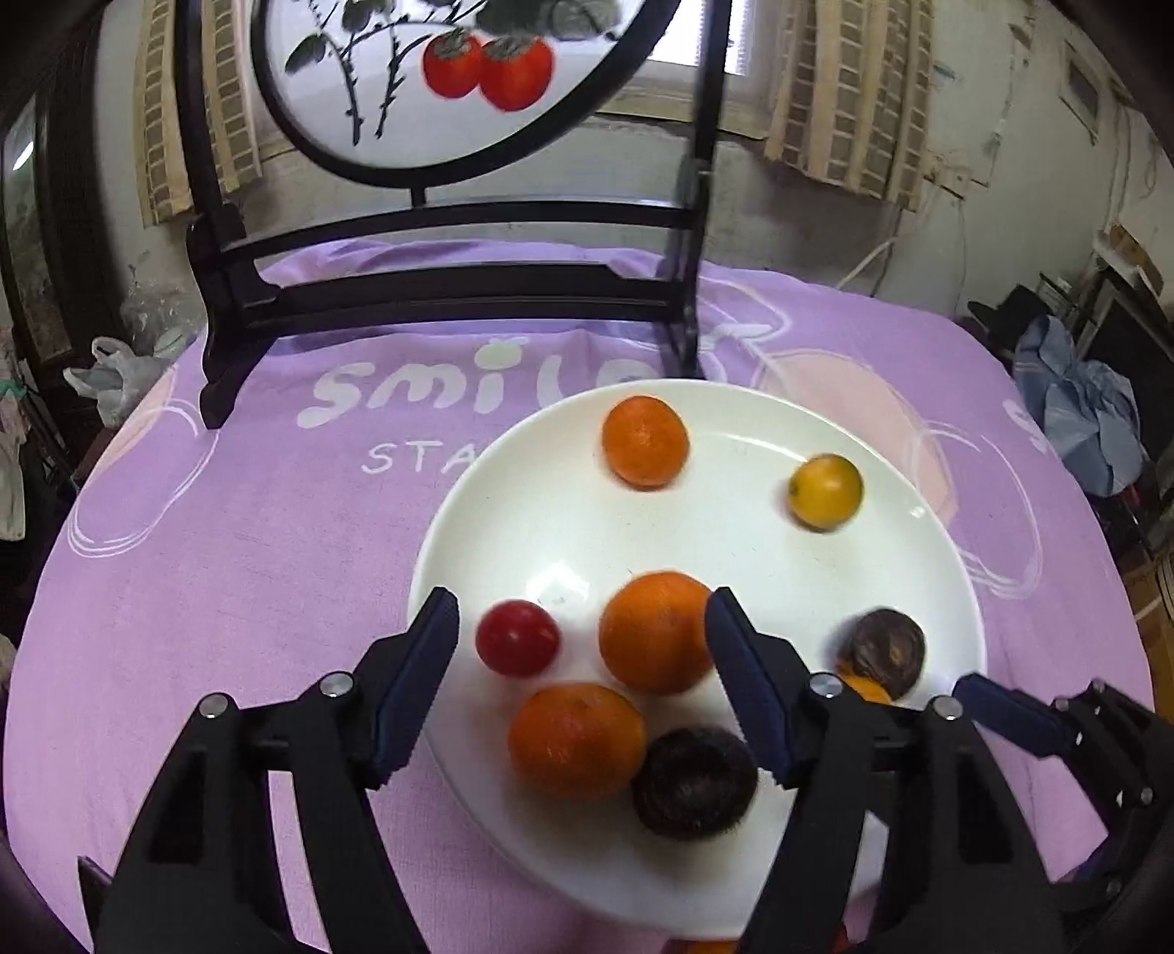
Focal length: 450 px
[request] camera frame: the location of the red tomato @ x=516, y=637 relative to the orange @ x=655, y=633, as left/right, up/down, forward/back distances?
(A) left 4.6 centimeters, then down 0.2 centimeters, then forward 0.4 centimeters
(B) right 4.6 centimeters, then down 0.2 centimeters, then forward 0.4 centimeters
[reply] A
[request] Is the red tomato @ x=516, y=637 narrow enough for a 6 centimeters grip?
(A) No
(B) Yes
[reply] B
